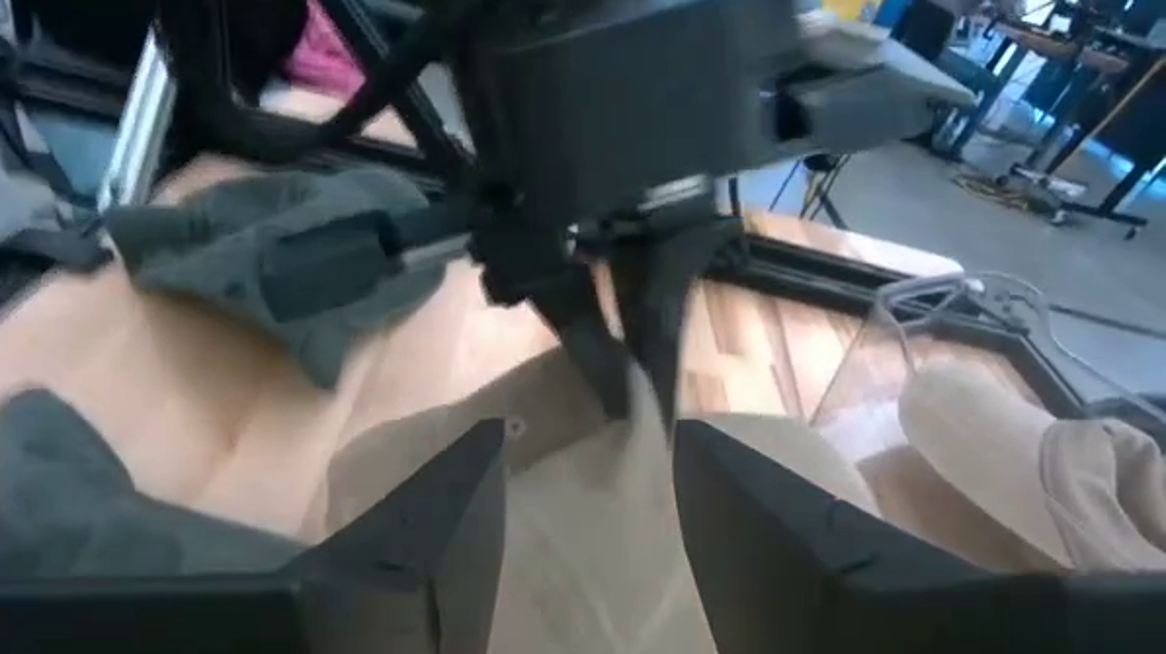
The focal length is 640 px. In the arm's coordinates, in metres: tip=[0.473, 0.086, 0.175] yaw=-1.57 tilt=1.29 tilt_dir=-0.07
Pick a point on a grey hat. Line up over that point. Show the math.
Grey hat: at (209, 246)
Going straight down, the gripper lands: below the image
Offset right in the image ≈ -0.169 m
Offset up in the image ≈ 0.241 m
Image right, in the arm's axes = (cos(yaw), sin(yaw)) = (cos(-1.57), sin(-1.57)) = (0.001, -1.000)
Image up, in the arm's axes = (-sin(yaw), cos(yaw)) = (1.000, 0.001)
Move = offset right * image right + offset up * image up = -0.169 * (0.001, -1.000) + 0.241 * (1.000, 0.001) = (0.241, 0.169) m
New position = tip + move = (0.473, 0.086) + (0.241, 0.169) = (0.714, 0.255) m
Distance to move = sqrt(0.241^2 + 0.169^2) = 0.294 m
Already lined up (within 0.02 m)? 0.294 >= 0.02, so no
